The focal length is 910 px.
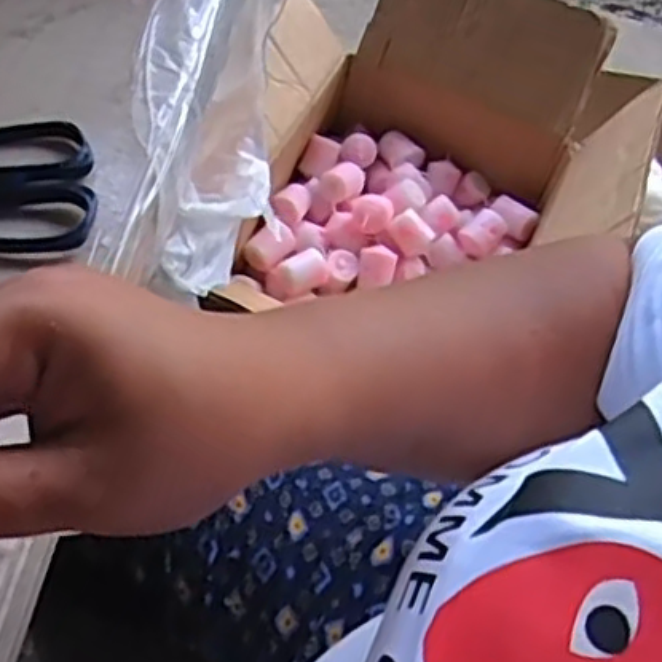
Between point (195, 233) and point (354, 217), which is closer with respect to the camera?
point (195, 233)

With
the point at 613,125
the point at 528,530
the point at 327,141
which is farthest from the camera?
the point at 327,141

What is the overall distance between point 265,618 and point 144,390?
0.285 m

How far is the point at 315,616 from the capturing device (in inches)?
17.74

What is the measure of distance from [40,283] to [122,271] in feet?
0.699

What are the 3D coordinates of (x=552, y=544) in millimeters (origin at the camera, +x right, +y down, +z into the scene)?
(54, 52, 228)

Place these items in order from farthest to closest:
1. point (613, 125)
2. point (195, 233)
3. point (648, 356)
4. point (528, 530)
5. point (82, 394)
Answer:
point (613, 125) > point (195, 233) > point (648, 356) > point (528, 530) > point (82, 394)

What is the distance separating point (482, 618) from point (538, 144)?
2.767ft

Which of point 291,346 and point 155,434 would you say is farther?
point 291,346

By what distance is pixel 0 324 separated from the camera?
0.667ft

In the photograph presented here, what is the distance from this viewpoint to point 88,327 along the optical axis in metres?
0.208

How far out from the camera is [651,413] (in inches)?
9.96

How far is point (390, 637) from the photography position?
26.2 cm

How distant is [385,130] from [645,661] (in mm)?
900

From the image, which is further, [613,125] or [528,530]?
[613,125]

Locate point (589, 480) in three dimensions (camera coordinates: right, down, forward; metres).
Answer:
(0.066, 0.038, 0.239)

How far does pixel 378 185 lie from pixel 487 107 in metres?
0.144

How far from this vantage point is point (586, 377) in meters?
0.327

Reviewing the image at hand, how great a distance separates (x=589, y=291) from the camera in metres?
0.331

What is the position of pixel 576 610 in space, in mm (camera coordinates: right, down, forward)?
(56, 64, 217)

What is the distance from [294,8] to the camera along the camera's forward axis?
2.994 feet

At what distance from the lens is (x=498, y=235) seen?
38.45 inches

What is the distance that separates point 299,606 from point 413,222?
560 mm
